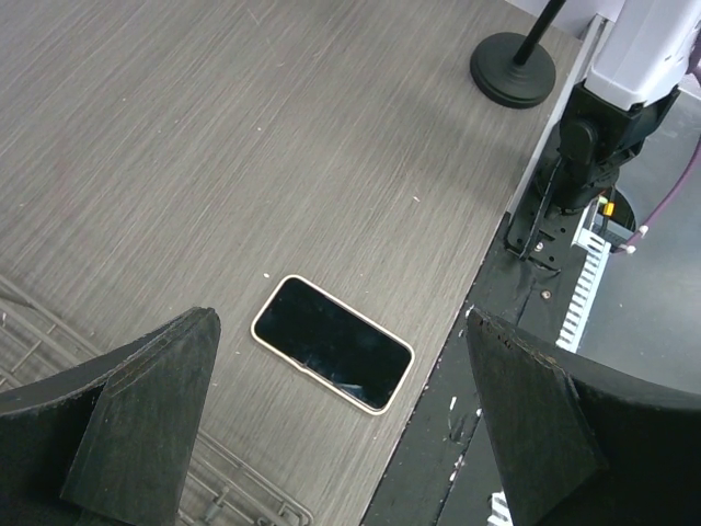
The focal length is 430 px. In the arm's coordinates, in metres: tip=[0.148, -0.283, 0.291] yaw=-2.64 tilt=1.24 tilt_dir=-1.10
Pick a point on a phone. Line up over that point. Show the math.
Phone: at (340, 347)
Going straight down, the gripper lands at: (311, 386)
Gap right in the image ~ 0.025 m
Gap up in the image ~ 0.035 m
Image right, in the arm's axes = (cos(yaw), sin(yaw)) = (cos(-2.64), sin(-2.64)) = (-0.877, -0.481)
Image up, in the arm's axes = (-sin(yaw), cos(yaw)) = (0.481, -0.877)
Move = gap right * image right + gap up * image up = 0.025 * (-0.877, -0.481) + 0.035 * (0.481, -0.877) = (-0.005, -0.043) m
Goal = tip + move = (0.148, -0.283) + (-0.005, -0.043) = (0.143, -0.326) m
Length of the move = sqrt((-0.005)**2 + (-0.043)**2) = 0.043 m
Already lined up (within 0.02 m)? 0.043 >= 0.02, so no
